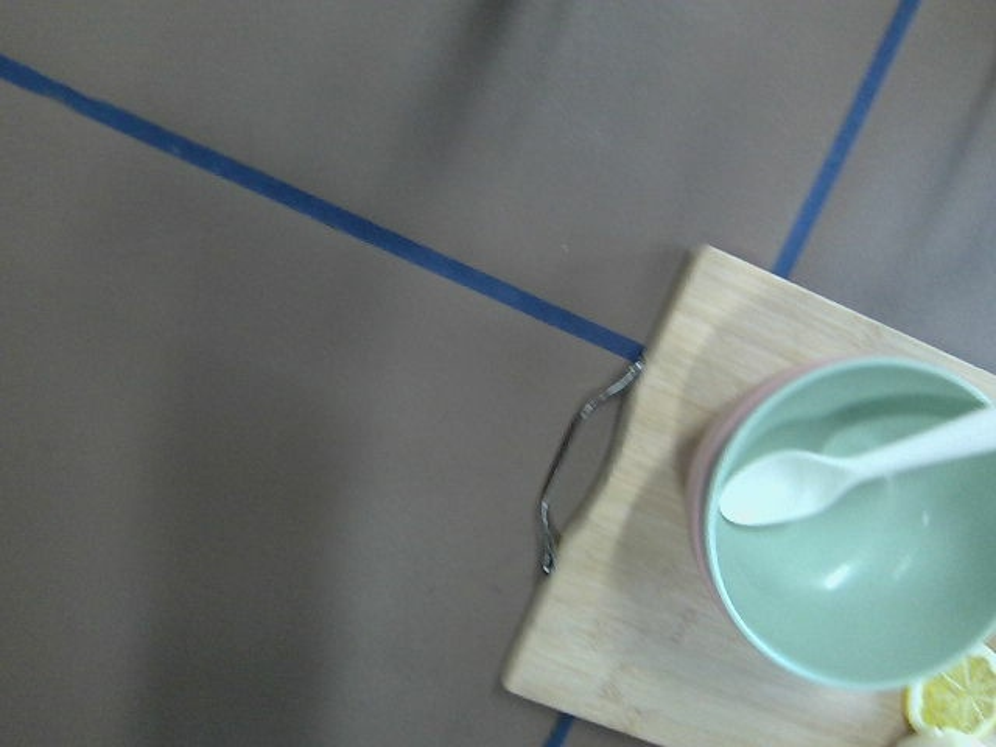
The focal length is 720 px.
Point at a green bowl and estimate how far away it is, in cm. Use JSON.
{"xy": [866, 595], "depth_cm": 32.4}
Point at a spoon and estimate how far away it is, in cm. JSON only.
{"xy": [794, 483], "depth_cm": 31.8}
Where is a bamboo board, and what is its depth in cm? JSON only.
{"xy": [627, 646], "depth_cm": 35.3}
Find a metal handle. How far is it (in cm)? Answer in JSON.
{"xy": [548, 533], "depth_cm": 35.3}
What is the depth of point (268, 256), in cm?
33.3
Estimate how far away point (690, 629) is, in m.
0.356
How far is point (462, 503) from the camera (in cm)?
35.0
